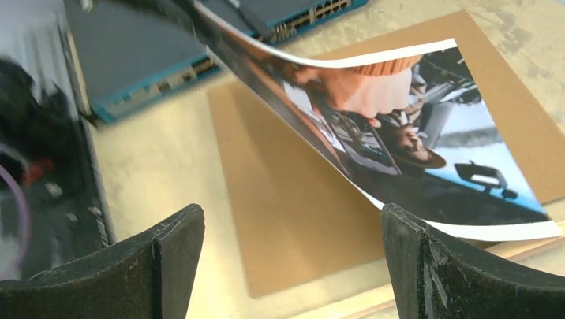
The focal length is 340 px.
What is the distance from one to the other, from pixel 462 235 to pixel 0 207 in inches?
22.90

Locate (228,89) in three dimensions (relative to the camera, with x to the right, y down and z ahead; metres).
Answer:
(-0.078, -0.102, 0.507)

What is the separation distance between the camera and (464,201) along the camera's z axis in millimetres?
369

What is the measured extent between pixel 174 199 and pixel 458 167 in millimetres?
349

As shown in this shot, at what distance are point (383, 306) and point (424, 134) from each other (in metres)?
0.209

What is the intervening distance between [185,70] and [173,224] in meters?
0.426

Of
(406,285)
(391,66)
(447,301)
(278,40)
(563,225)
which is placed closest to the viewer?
(447,301)

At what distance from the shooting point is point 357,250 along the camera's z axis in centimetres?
37.1

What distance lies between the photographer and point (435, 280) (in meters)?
0.089

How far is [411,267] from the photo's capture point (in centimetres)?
10.8

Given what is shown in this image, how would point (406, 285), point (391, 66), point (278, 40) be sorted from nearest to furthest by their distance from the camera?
point (406, 285) → point (391, 66) → point (278, 40)

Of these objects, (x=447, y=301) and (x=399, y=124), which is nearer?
(x=447, y=301)

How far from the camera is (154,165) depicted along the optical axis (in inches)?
18.55

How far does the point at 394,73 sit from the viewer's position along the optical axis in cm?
47.2

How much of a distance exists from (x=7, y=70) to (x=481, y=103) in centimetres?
57.6

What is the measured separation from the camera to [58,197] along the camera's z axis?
461mm

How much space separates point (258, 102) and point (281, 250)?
0.694ft

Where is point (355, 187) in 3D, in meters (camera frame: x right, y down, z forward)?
(0.087, 0.034, 0.404)

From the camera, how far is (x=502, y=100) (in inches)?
16.84

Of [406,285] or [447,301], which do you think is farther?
[406,285]

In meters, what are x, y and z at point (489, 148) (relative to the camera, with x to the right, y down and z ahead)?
(0.248, -0.013, 0.399)

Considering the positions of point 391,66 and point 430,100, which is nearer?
point 430,100

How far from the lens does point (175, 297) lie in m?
0.112
